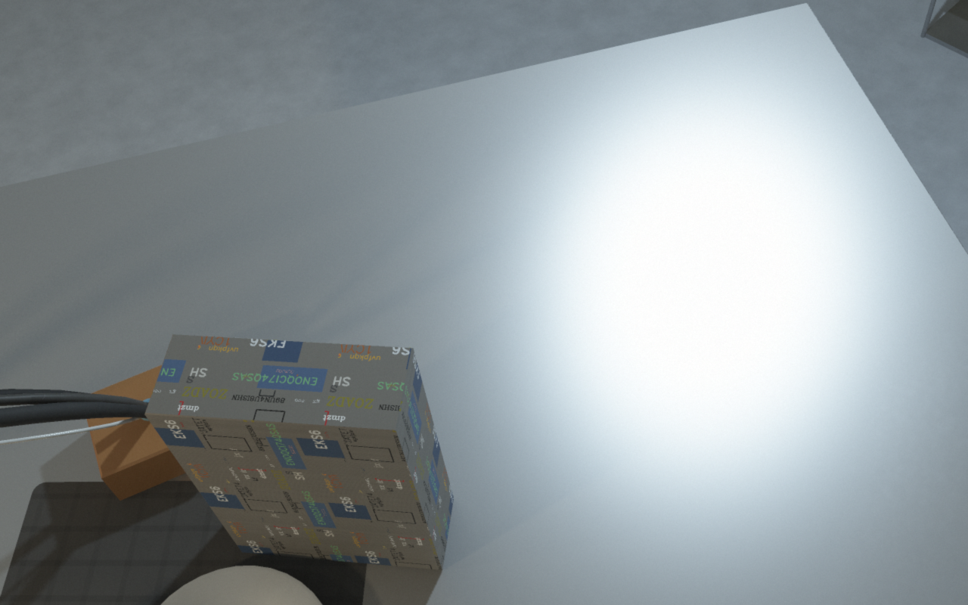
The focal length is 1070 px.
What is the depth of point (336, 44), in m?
2.476
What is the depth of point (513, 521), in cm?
85.8
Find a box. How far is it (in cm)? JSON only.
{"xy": [308, 447], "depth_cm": 69.1}
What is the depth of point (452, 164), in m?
1.091
